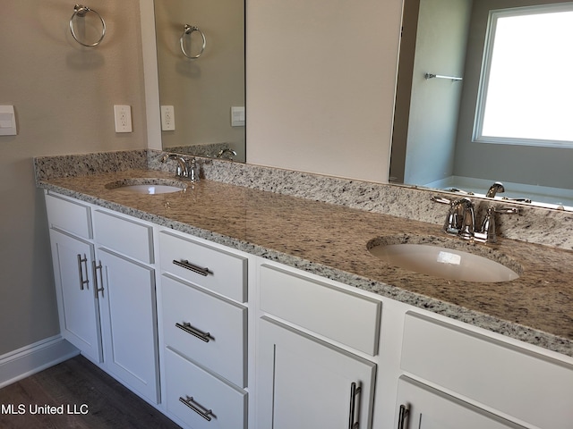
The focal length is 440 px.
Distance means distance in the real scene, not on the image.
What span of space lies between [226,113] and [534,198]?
4.16 feet

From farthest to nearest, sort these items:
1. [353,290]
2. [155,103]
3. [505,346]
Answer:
[155,103]
[353,290]
[505,346]

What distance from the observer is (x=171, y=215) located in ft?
4.67

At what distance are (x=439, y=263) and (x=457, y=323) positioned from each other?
1.37 feet

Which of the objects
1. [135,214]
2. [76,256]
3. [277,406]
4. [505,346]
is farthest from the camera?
[76,256]

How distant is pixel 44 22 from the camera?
186cm

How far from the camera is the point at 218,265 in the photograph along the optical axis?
1.29 m

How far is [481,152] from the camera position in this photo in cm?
130

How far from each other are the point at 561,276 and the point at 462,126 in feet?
1.70

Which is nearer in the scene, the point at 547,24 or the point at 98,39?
the point at 547,24

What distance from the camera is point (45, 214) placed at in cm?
200

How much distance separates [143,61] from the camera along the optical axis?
2248 mm

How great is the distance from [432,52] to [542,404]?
3.27 ft

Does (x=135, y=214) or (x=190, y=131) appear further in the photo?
(x=190, y=131)

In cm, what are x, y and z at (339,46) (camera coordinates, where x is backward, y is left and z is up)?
(-153, -18, 58)

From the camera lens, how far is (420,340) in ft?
2.99

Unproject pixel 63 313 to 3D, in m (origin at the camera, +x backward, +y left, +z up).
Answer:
(-2.07, 1.04, -0.46)

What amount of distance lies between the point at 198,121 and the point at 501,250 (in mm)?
1483

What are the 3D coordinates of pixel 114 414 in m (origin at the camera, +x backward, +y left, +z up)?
(-1.79, 0.70, -0.81)

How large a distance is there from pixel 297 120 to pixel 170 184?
0.70m

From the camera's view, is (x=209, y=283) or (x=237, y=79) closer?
(x=209, y=283)

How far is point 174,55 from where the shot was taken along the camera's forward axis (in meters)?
2.14

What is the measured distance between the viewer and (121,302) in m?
1.71
